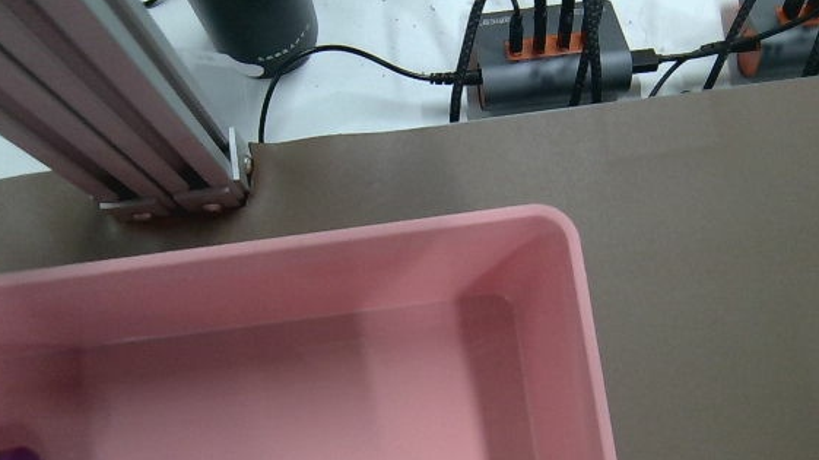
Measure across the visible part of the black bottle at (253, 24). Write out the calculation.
Actual span ≈ 7.4 cm
Edge pixels: (202, 24), (317, 24)
Apparent span = 317 - 202 = 115 px
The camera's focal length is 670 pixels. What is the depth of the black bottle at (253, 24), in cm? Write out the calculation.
Distance = focal length × actual span / apparent span = 670 × 7.4 / 115 = 43.1 cm
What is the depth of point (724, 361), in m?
0.318
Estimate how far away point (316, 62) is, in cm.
46.2
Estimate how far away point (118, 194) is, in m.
0.306
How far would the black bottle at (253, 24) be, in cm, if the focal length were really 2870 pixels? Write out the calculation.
Distance = focal length × actual span / apparent span = 2870 × 7.4 / 115 = 184.7 cm
